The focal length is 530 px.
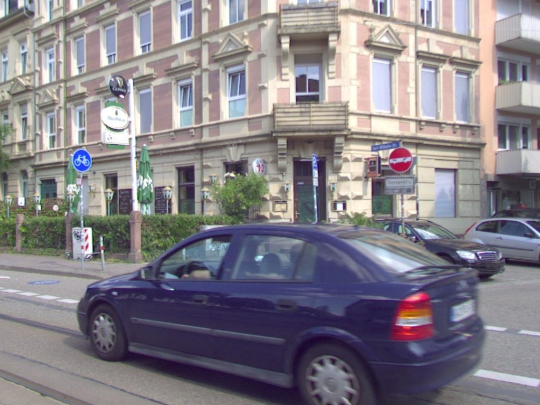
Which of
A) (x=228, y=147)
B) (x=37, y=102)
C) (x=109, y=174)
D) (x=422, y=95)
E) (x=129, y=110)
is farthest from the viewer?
(x=37, y=102)

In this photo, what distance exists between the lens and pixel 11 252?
760 inches

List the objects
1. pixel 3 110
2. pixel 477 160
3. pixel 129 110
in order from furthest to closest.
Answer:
pixel 3 110
pixel 477 160
pixel 129 110

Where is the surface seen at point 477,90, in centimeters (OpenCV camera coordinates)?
(887, -468, 2405)

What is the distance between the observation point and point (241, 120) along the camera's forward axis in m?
20.5

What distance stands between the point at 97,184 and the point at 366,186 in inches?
538

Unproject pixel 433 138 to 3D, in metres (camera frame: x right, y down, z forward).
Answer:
(6.44, -2.48, 21.98)

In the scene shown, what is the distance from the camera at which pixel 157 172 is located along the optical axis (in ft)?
77.0

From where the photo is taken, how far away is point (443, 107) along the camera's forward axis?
74.7ft

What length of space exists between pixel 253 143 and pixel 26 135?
17.5m

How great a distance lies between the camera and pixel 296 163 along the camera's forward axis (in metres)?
20.6

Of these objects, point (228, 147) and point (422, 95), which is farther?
point (422, 95)

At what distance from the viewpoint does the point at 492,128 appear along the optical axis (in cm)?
2448

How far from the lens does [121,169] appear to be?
2495 cm

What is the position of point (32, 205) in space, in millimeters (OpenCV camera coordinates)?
(-11971, 113, 25399)

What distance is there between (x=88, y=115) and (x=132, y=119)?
11.8m

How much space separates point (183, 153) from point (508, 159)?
1403 centimetres

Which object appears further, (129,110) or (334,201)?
(334,201)

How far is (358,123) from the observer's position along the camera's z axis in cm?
2009

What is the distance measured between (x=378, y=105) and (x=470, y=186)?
5.89m

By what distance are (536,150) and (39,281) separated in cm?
2131

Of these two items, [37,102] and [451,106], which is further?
[37,102]

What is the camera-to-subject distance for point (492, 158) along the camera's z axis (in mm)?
24443
